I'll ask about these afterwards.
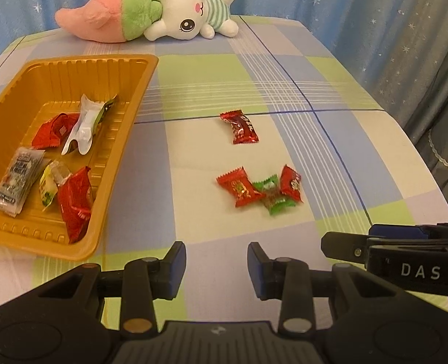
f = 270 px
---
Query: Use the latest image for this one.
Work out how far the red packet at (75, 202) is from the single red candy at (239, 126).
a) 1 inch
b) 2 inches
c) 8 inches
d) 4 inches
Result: c
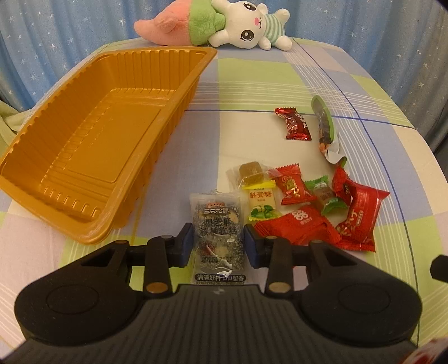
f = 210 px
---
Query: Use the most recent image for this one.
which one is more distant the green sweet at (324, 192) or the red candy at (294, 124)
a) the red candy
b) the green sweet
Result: a
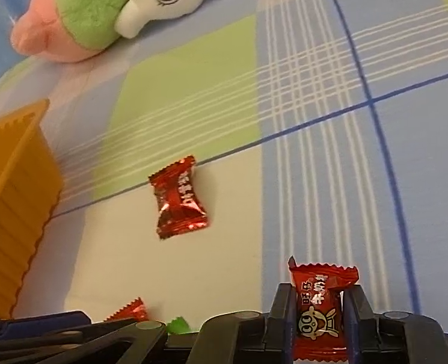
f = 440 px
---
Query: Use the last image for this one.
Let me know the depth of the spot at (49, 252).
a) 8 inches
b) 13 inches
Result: b
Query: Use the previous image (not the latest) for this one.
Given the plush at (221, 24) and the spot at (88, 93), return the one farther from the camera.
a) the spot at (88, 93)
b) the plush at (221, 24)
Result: b
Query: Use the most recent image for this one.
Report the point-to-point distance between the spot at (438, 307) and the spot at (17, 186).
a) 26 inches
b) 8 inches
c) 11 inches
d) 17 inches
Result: c
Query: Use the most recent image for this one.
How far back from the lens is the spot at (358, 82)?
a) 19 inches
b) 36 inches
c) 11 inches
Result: c
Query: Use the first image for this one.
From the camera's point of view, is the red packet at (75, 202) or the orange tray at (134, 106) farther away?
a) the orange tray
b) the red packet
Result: a
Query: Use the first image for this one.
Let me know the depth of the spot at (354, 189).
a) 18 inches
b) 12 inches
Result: b
